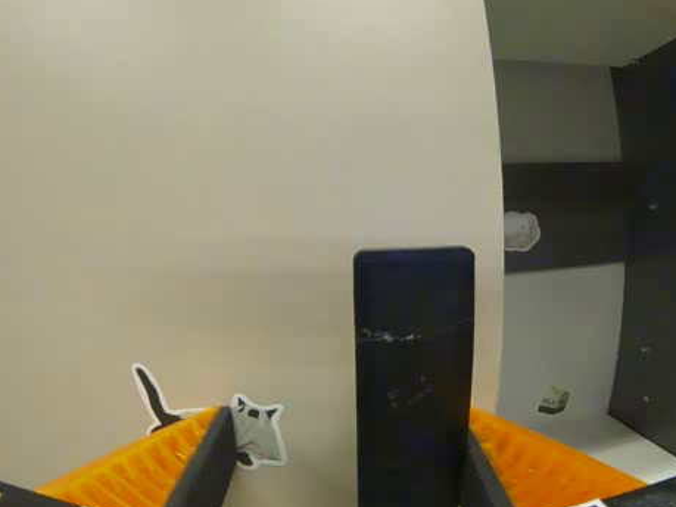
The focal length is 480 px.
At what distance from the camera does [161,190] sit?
0.485 feet

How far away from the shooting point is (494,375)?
154 millimetres

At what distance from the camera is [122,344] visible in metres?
0.153

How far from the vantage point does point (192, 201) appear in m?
0.148

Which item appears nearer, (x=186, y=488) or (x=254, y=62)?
(x=186, y=488)

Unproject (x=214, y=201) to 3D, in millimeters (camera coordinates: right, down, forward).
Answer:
(-40, -18, 148)

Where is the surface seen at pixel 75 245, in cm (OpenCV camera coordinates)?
(-9.2, 0.0, 14.9)

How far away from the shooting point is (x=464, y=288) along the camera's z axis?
0.115 metres

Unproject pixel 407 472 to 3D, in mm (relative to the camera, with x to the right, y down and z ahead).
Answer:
(19, 70, 118)

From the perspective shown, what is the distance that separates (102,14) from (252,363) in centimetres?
15.6

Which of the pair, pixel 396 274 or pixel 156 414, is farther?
pixel 156 414

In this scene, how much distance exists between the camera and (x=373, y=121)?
0.146 m

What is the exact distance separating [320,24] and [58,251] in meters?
0.131

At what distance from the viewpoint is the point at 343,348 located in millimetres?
153

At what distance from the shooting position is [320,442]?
157mm

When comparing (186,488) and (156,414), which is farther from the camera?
(156,414)

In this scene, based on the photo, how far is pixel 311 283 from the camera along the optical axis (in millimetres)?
151

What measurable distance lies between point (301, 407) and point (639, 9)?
0.353 m

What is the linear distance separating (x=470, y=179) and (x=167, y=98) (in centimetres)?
10.7

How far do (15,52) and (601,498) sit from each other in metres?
0.246

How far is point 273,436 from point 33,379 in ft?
0.321
